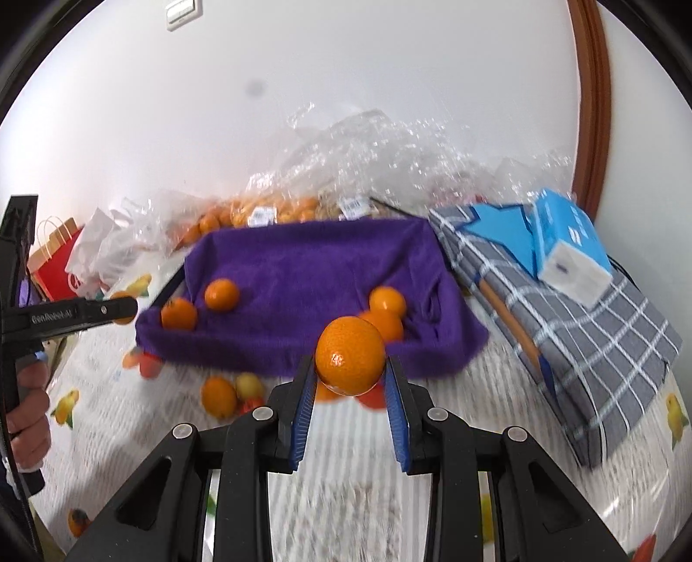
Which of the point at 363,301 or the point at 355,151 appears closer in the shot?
the point at 363,301

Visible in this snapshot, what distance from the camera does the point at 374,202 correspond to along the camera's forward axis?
390mm

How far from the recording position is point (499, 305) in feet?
0.710

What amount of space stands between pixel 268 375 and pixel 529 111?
596 millimetres

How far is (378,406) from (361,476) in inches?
2.26

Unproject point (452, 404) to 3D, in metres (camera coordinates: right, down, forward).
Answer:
(0.081, 0.094, 0.177)

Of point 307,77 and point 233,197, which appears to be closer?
point 307,77

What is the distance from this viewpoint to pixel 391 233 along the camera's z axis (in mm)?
338

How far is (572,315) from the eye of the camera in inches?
7.69

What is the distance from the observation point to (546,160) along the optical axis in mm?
384

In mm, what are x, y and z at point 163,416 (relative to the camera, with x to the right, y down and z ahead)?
(-172, 124, 183)

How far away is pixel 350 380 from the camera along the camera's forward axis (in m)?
0.102

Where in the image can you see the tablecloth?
[357, 491]

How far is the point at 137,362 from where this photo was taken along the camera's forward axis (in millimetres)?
235

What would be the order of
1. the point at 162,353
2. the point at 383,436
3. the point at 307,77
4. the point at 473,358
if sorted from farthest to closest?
the point at 307,77, the point at 162,353, the point at 473,358, the point at 383,436

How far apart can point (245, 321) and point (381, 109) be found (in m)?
0.404

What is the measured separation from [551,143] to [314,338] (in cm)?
56.8

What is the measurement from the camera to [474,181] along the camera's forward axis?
0.393 metres
